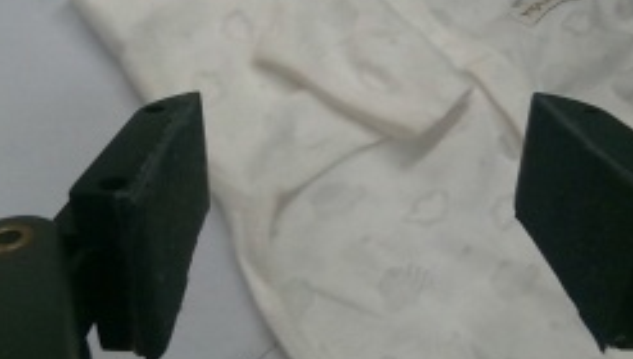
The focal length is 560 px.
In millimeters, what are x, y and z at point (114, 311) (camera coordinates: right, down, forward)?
(-30, 19, 82)

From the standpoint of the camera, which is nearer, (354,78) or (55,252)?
(55,252)

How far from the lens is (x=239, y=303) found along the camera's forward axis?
176 millimetres

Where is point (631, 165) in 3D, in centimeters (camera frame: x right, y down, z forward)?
(4.8, -0.2, 8.4)

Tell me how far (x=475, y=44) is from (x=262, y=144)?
0.105 meters

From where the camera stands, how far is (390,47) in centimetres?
23.1

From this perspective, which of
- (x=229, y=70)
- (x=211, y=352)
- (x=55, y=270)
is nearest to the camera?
(x=55, y=270)

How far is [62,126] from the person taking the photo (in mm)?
198

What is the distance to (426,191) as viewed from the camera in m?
0.205

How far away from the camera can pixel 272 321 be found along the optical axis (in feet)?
0.566

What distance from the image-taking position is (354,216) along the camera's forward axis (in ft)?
0.642

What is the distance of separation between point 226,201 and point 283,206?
0.019 m

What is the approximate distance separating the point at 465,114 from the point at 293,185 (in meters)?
0.077

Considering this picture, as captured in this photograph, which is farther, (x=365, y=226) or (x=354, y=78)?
(x=354, y=78)

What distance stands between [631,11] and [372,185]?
0.187 meters

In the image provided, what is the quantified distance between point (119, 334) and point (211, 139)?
0.410ft

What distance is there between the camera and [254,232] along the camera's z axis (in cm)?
18.4

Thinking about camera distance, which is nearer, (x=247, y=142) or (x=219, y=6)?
(x=247, y=142)

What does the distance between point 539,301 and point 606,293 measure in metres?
0.112

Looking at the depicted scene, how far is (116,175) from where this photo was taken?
0.082m

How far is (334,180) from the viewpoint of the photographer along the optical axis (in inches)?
7.96

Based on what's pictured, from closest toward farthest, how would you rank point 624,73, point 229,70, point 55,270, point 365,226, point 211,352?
1. point 55,270
2. point 211,352
3. point 365,226
4. point 229,70
5. point 624,73

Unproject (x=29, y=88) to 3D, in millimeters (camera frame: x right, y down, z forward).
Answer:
(-104, -33, 204)
